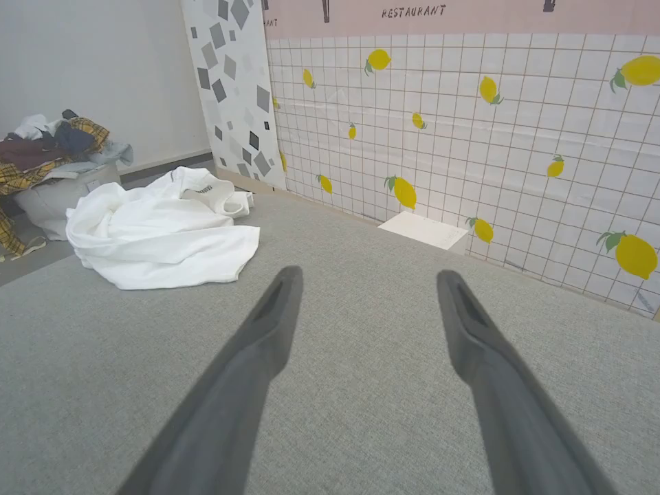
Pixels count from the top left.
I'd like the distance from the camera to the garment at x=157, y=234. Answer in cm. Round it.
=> 43 centimetres.
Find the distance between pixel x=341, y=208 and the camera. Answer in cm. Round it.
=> 124 centimetres.
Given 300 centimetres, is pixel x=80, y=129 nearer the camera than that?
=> Yes.
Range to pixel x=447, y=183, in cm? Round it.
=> 91 centimetres.
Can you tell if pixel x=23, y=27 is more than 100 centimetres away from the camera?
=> Yes.
